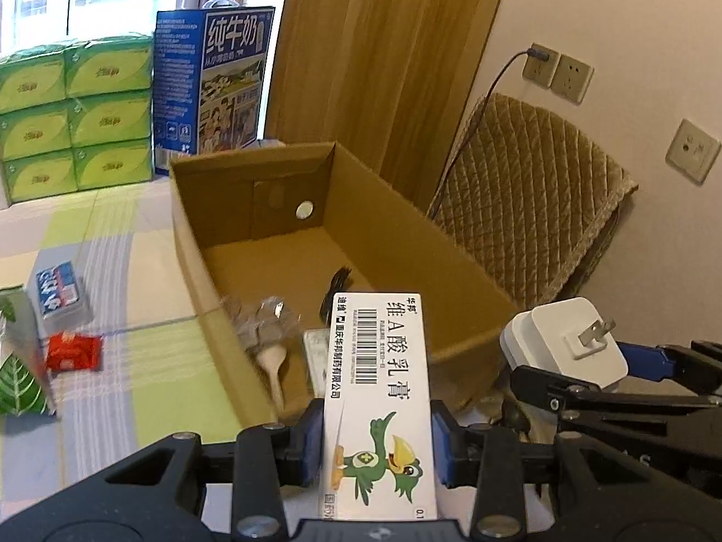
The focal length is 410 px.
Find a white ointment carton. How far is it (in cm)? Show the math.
Location: (379, 405)
Edges: (324, 406), (430, 406)
Apparent size = 430 - 324 = 106 px
True size: about 3.7 cm
Distance from the camera = focal length * true size / apparent size = 410 * 3.7 / 106 = 14.3 cm
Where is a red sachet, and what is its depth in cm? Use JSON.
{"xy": [74, 353], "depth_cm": 31.1}
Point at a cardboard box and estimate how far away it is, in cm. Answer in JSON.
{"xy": [387, 223], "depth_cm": 44.0}
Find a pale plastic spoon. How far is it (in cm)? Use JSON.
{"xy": [272, 366], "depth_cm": 35.8}
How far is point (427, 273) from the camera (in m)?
0.407
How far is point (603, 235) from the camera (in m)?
0.673
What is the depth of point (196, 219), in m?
0.450
